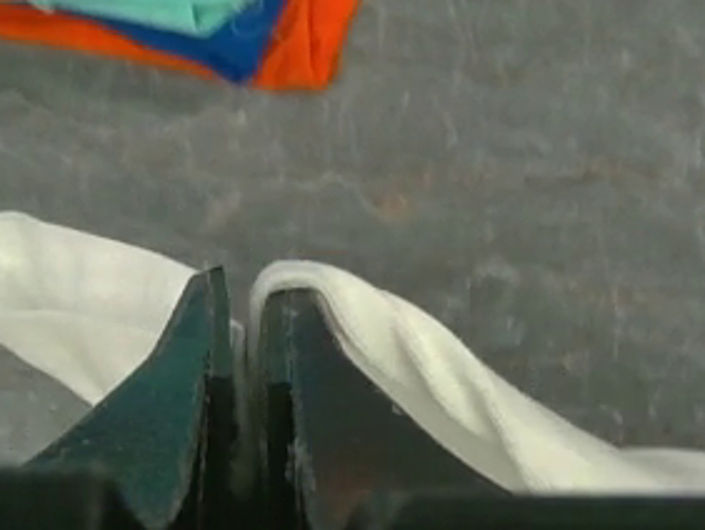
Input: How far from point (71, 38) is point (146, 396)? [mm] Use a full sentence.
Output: The segment joining point (146, 396) and point (71, 38) has a length of 391 millimetres.
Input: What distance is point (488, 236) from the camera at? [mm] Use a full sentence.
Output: Point (488, 236) has a depth from the camera of 464 millimetres.
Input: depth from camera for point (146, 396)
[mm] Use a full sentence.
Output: The range from the camera to point (146, 396) is 95 millimetres.
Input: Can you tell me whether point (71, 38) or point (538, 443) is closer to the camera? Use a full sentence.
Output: Point (71, 38) and point (538, 443) differ in depth, and the closer of them is point (538, 443).
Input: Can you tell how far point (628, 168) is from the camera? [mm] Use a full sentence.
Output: The camera is separated from point (628, 168) by 485 millimetres.
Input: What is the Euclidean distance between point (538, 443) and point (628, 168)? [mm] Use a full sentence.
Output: The real-world distance between point (538, 443) and point (628, 168) is approximately 218 millimetres.
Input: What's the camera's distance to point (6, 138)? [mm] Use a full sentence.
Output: The camera depth at point (6, 138) is 437 millimetres.
